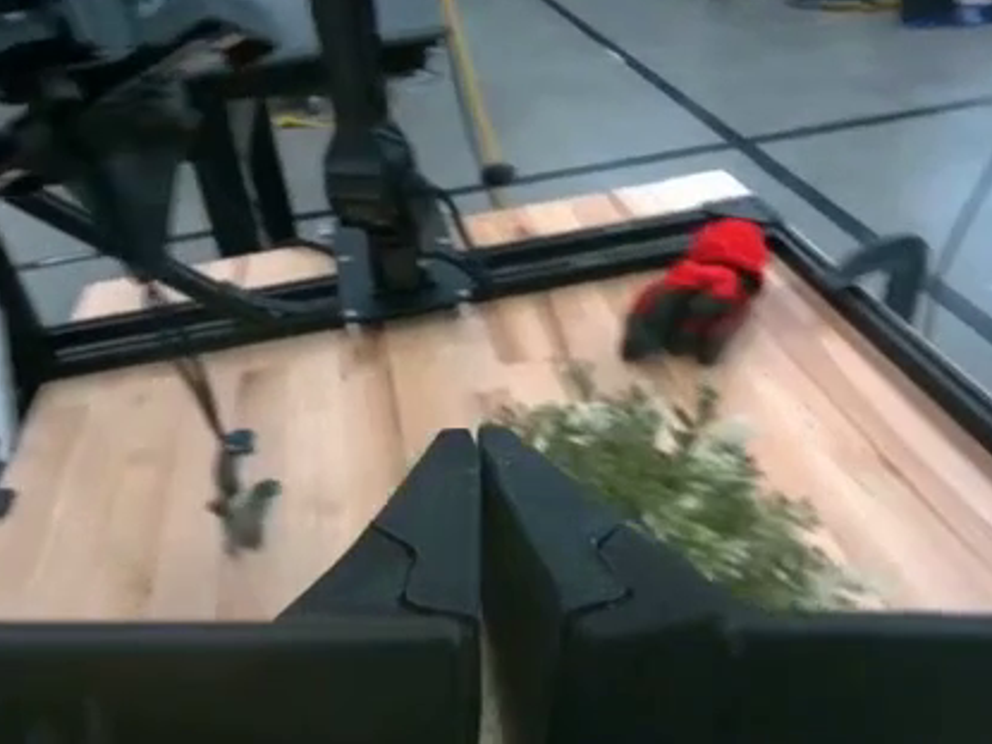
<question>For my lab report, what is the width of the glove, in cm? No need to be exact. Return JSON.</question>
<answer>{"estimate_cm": 7}</answer>
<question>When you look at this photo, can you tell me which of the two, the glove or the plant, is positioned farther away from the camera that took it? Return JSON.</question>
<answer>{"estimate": "glove"}</answer>
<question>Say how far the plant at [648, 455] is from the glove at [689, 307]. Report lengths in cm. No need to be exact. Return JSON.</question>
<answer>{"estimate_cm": 37}</answer>
